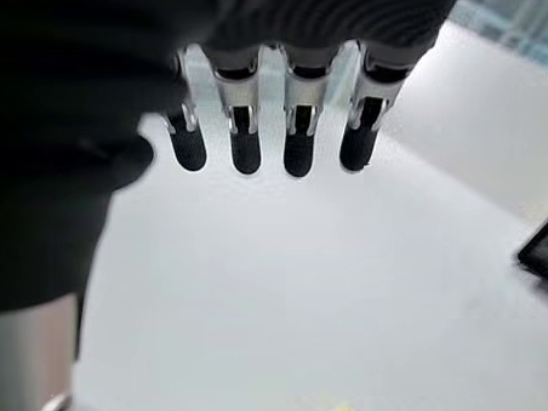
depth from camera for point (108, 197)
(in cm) around 5.7 centimetres
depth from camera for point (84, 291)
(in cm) around 6.0 centimetres
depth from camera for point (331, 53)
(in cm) around 12.7 centimetres
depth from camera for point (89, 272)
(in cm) around 6.0 centimetres
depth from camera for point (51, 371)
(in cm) around 5.8 centimetres
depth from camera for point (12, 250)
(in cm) around 5.0 centimetres
